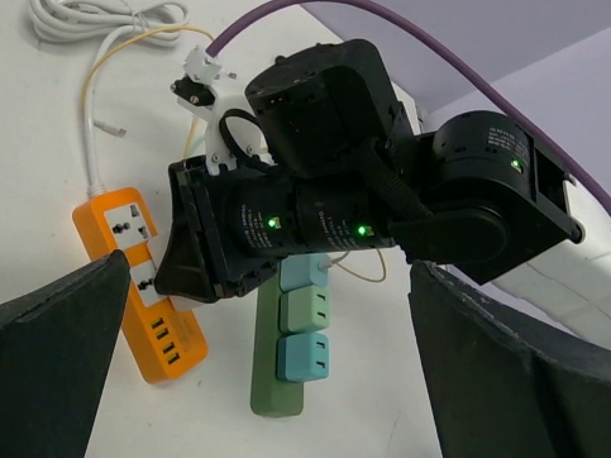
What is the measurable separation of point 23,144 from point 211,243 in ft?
0.610

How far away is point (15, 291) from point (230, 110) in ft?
0.664

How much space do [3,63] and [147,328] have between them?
24.3cm

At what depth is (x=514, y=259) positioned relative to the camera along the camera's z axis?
255 mm

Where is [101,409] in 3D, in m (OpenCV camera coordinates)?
(-0.153, 0.136, 0.370)

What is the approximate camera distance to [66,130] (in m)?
0.411

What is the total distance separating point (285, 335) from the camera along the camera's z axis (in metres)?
0.495

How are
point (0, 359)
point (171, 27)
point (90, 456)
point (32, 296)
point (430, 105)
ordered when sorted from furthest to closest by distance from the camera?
1. point (430, 105)
2. point (171, 27)
3. point (90, 456)
4. point (32, 296)
5. point (0, 359)

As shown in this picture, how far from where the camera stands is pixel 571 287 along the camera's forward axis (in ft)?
0.864

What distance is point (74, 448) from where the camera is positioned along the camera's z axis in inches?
4.45

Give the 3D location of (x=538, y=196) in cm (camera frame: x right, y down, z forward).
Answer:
(11.1, -1.6, 23.8)

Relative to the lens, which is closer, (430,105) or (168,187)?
(168,187)

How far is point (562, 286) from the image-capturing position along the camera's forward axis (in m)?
0.265

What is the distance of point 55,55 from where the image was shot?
1.385ft

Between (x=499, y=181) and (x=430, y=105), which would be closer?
(x=499, y=181)

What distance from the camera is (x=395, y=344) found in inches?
27.80

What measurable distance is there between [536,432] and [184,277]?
322mm

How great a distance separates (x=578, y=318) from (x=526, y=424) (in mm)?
233

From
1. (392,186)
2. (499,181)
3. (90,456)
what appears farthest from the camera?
(90,456)

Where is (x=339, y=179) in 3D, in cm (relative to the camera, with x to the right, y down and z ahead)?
(1.9, -2.8, 27.8)

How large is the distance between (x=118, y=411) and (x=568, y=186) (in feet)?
1.136

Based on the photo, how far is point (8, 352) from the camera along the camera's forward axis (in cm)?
8.5

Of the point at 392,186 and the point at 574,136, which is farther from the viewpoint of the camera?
the point at 574,136
